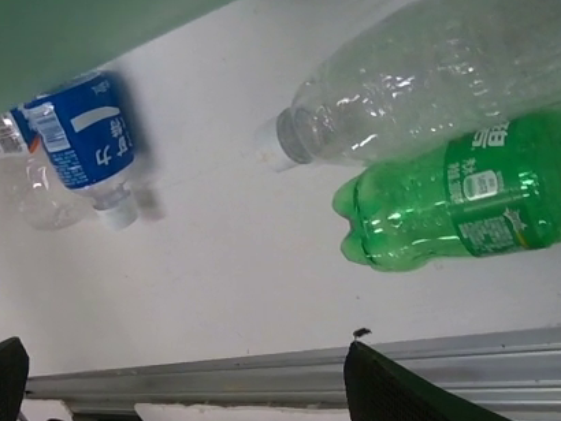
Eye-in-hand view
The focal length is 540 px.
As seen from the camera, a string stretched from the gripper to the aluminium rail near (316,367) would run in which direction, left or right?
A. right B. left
A
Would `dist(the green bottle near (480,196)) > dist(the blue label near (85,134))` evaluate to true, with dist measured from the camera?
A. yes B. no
B
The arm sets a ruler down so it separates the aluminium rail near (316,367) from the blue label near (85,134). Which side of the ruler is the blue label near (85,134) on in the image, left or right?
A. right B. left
B
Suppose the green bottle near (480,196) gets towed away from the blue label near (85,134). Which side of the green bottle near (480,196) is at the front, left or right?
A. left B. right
B
